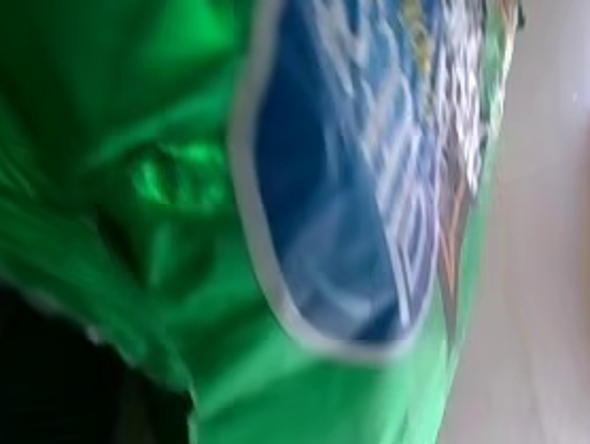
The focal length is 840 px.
1. Checking: how far is the spot at column 92, row 185 from my camera right now in centimeters? Use a full sentence.
By my estimate, the spot at column 92, row 185 is 6.1 cm from the camera.
2. Quick check: how far is the spot at column 192, row 338 from the spot at column 37, row 411 in centimeters? Use a full sentence.
The spot at column 37, row 411 lies at a distance from the spot at column 192, row 338 of about 1.6 cm.
3. Straight-line distance, the spot at column 518, row 355 to the spot at column 22, row 332 in centimeters? Use a full sentence.
The distance from the spot at column 518, row 355 to the spot at column 22, row 332 is 17.4 cm.
4. From the camera's point of view, is the spot at column 37, row 411 or the spot at column 518, row 355 farther away? Use a full sentence.
Of the two, the spot at column 518, row 355 and the spot at column 37, row 411, the farther is the spot at column 518, row 355.
5. Give the 3D distance separating the spot at column 268, row 164 and the spot at column 92, row 185. Measure in centimeters. Use a full sentence.
The direct distance between the spot at column 268, row 164 and the spot at column 92, row 185 works out to 1.3 cm.
